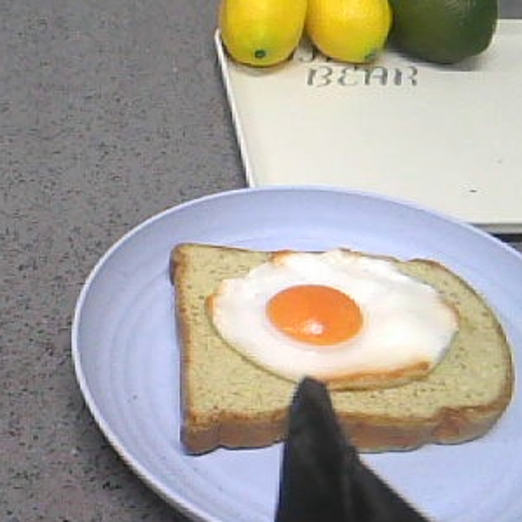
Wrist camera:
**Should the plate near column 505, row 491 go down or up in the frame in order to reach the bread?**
up

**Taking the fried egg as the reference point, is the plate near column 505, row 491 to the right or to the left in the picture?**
right

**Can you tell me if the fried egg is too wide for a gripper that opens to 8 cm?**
yes

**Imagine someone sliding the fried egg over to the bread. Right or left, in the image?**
left

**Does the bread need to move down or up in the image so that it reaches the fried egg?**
up

